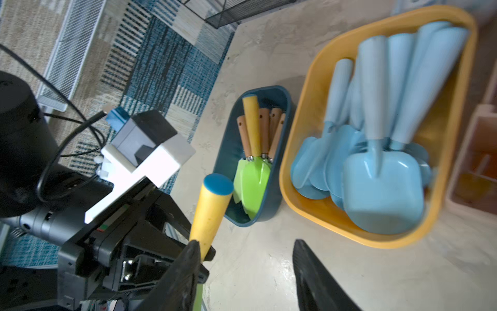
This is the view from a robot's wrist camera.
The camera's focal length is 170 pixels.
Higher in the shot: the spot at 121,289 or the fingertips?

In the shot, the fingertips appear higher than the spot at 121,289.

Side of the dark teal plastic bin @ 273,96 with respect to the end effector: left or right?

Confirmed: right.

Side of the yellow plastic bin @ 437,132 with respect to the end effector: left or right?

Confirmed: right.

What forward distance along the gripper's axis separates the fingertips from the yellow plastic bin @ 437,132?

It's 13 centimeters.

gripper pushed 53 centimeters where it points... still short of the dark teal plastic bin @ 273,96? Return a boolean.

false

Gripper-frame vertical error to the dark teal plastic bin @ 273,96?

Go 3 centimeters up.

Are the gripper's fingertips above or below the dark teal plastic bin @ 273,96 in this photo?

In the photo, the gripper's fingertips are below the dark teal plastic bin @ 273,96.

